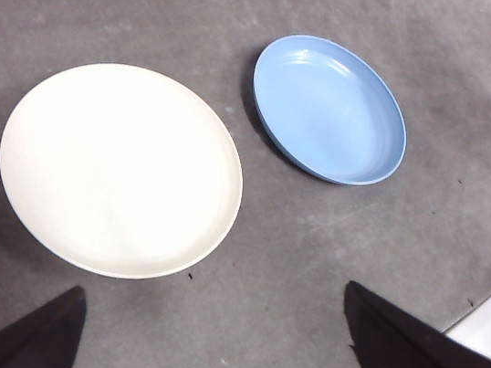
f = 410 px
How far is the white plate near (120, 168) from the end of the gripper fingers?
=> about 27 centimetres
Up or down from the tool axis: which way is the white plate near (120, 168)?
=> down
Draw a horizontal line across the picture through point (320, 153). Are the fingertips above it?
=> no
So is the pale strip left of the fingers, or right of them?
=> right
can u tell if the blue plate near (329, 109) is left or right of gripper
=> right
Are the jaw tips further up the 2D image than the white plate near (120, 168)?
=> no
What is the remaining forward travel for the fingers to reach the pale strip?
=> about 26 centimetres
